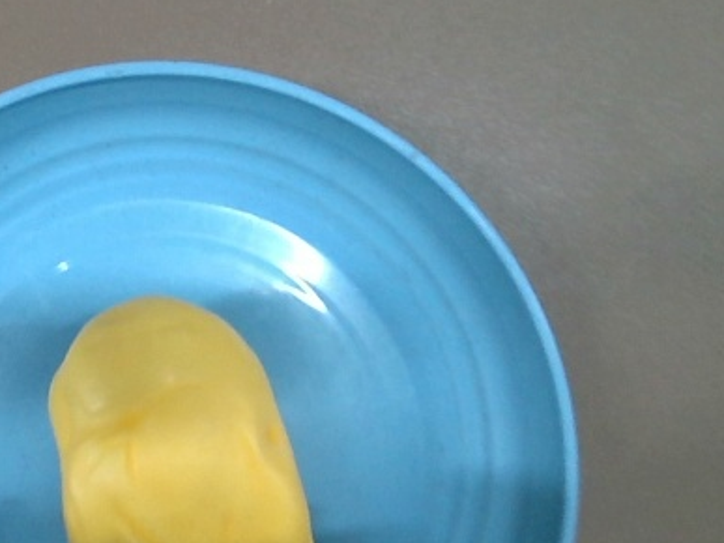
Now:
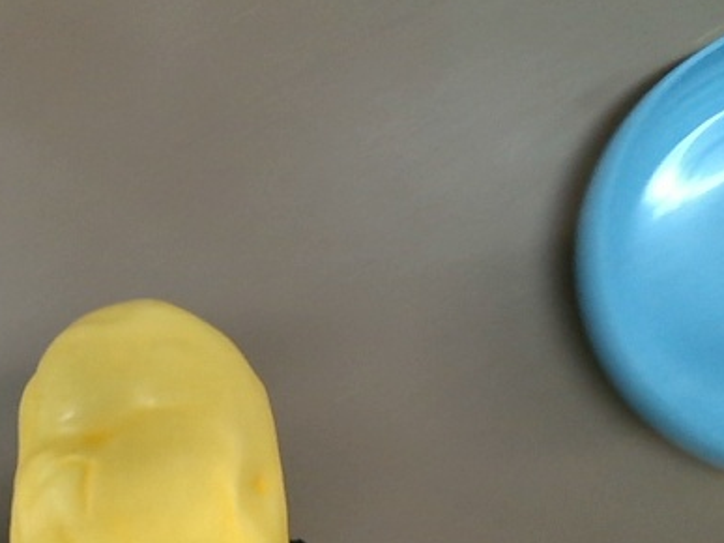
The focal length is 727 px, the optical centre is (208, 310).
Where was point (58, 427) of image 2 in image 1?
moved
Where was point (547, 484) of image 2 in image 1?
out of view
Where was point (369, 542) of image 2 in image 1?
out of view
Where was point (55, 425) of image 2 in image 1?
moved
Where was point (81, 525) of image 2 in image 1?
moved
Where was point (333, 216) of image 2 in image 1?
out of view
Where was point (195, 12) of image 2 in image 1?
out of view
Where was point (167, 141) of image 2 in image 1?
out of view
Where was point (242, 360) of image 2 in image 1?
moved
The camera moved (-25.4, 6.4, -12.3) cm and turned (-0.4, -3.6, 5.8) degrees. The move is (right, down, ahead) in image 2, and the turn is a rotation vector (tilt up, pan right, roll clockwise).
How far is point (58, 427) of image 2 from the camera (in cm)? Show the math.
In image 1: it moved, so can't triangulate
Estimated depth ≈ 12.4 cm
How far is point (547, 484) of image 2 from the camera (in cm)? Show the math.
In image 1: out of view, so can't triangulate
Estimated depth ≈ 33.1 cm
